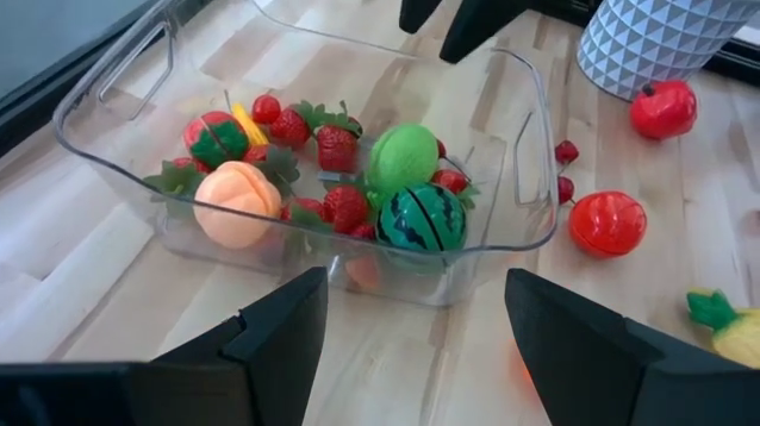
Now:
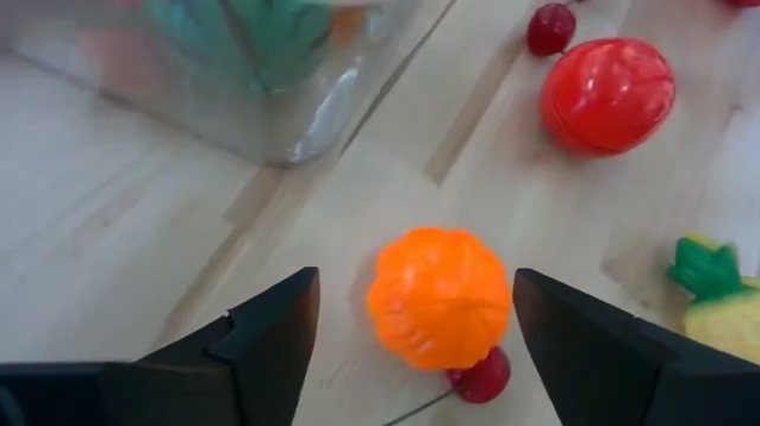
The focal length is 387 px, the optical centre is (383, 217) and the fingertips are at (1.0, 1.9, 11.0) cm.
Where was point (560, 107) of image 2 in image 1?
[584, 234]
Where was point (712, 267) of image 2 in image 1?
[714, 307]
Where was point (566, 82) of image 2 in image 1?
[583, 221]
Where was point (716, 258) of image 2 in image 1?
[713, 301]
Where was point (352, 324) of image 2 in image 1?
[518, 395]
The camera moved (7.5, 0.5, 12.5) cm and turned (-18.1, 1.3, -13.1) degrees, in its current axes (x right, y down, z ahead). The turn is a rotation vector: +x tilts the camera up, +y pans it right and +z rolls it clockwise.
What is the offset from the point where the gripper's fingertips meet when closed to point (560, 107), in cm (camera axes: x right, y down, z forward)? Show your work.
Same point in image 1: (584, 234)
Lens distortion: too large to triangulate
Depth ≈ 17.5 cm
Right of the camera = (x - centre x) * depth / focal length = (560 - 383) * 17.5 / 387 = 8.0 cm
Down from the camera = (y - centre y) * depth / focal length = (107 - 217) * 17.5 / 387 = -5.0 cm
From the fingertips = (right, down, depth) - fingertips = (8.0, -5.0, 17.5) - (1.0, 1.9, 11.0) = (7.0, -6.9, 6.5) cm
Would closing now pinch that exact spot? no
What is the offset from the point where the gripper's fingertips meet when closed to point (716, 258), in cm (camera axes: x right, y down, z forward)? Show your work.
Same point in image 1: (713, 301)
Lens distortion: too large to triangulate
Depth ≈ 17.6 cm
Right of the camera ≈ 15.4 cm
Down from the camera ≈ 1.9 cm
From the fingertips = (right, down, depth) - fingertips = (15.4, 1.9, 17.6) - (1.0, 1.9, 11.0) = (14.4, 0.0, 6.6) cm
Would closing now pinch that exact spot? no
